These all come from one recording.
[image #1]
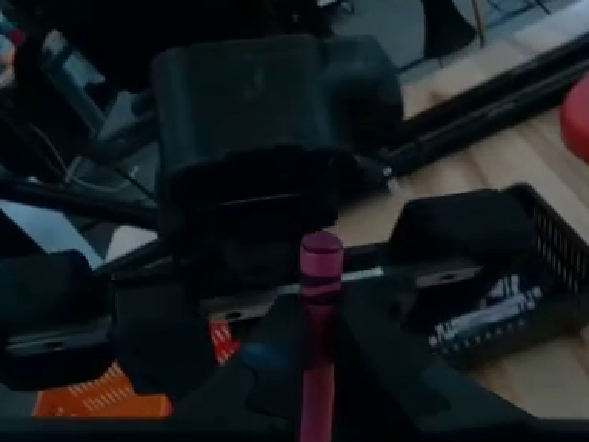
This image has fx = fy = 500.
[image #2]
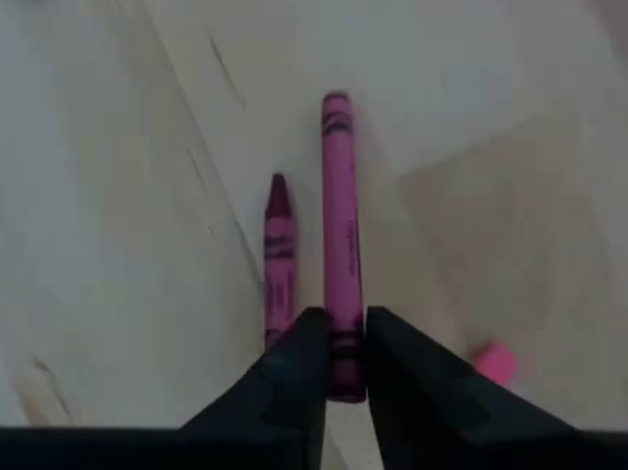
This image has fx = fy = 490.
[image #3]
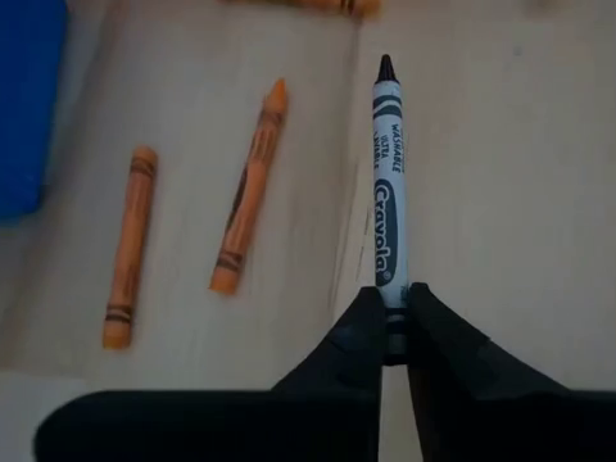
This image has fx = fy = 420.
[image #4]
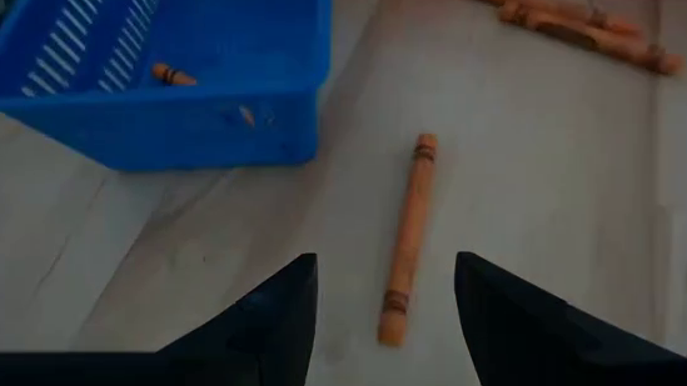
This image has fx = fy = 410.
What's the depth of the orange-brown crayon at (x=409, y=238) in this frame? 0.143 meters
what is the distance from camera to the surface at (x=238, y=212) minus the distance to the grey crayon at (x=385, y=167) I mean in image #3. 0.054 meters
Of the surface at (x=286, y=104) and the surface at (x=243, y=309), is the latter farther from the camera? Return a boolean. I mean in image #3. false
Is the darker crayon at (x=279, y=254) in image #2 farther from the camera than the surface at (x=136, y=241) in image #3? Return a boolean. false
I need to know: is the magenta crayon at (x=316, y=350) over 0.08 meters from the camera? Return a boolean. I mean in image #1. true
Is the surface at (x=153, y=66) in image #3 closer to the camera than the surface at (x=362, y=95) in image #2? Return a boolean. false
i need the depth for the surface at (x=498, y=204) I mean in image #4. 0.153 meters
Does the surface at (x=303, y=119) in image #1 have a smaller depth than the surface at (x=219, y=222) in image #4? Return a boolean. true
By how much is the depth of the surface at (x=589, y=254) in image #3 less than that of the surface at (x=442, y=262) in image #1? 0.043 meters
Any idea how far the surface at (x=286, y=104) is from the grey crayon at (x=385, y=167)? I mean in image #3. 0.085 meters
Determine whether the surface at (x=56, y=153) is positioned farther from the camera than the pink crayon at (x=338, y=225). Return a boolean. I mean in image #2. true
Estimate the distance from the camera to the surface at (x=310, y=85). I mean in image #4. 0.116 meters
